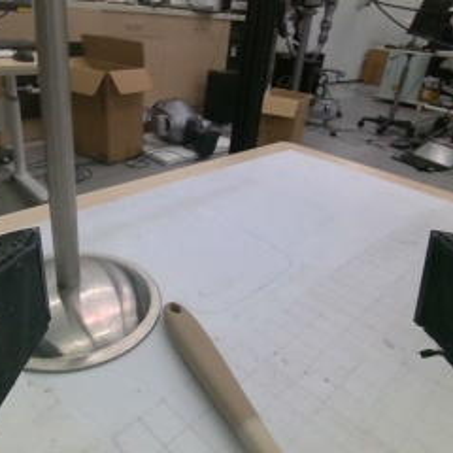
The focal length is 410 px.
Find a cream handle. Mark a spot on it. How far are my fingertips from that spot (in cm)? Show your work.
Where the fingertips would meet: pixel (225, 253), depth: about 11.4 cm
Cream handle: pixel (191, 342), depth: about 28.9 cm
Forward = object depth - fingertip depth = 28.9 - 11.4 = 17.5 cm
Right of the fingertips: about -0.9 cm
Down from the fingertips: about 7.4 cm
Straight-line distance = sqrt(forward^2 + right^2 + down^2) = sqrt(17.5^2 + (-0.9)^2 + 7.4^2) = 19.0 cm
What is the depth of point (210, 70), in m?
3.18
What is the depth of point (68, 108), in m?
0.27
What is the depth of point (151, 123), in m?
2.65
